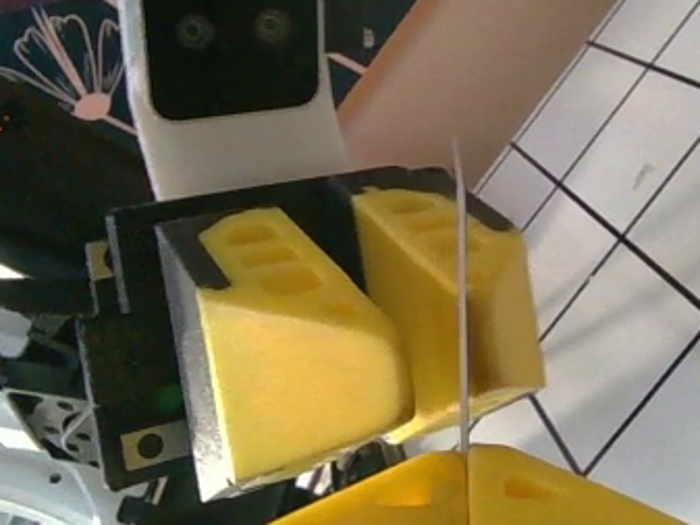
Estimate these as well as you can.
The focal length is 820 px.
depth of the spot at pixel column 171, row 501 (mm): 393
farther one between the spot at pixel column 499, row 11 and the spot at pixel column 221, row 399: spot at pixel column 499, row 11
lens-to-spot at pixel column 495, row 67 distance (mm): 687
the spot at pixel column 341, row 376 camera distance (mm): 135
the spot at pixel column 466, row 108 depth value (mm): 698
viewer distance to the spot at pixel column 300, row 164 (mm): 208
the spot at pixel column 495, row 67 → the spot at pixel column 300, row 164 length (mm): 519
